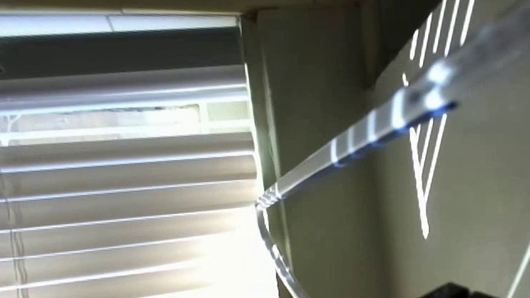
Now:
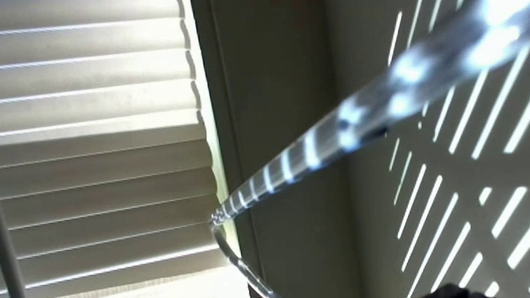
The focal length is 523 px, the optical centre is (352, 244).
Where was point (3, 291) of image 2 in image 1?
out of view
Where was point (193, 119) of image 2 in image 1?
out of view
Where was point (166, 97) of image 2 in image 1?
out of view
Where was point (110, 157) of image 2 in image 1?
out of view
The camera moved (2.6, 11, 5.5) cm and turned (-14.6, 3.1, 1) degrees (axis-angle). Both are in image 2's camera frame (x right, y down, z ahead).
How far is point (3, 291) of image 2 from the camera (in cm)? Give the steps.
In image 1: out of view, so can't triangulate
Estimated depth ~ 36.8 cm
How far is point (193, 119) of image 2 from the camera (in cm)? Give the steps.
In image 1: out of view, so can't triangulate
Estimated depth ~ 39.9 cm
